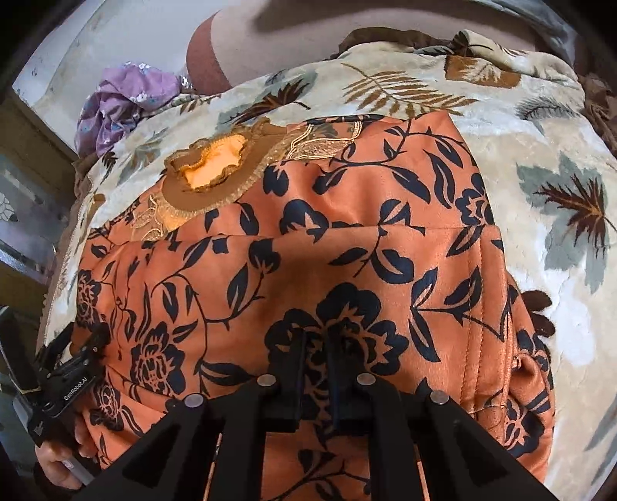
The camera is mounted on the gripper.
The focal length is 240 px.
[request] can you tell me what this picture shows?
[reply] an orange garment with a dark floral print is laid out on a leaf-patterned bedspread, with black gripper fingers in front of it.
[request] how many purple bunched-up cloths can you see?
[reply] there's one purple cloth.
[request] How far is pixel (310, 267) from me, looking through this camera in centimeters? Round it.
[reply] roughly 12 centimetres
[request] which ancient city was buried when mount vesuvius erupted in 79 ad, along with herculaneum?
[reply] pompeii
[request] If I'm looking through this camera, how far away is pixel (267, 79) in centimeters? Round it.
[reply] roughly 29 centimetres
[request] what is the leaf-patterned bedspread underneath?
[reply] it's under an orange garment with dark flowers on it.
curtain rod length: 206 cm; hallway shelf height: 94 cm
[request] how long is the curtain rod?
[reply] 206 cm
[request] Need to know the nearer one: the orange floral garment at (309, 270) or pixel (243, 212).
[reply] the orange floral garment at (309, 270)
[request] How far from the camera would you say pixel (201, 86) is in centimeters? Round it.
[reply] roughly 33 centimetres
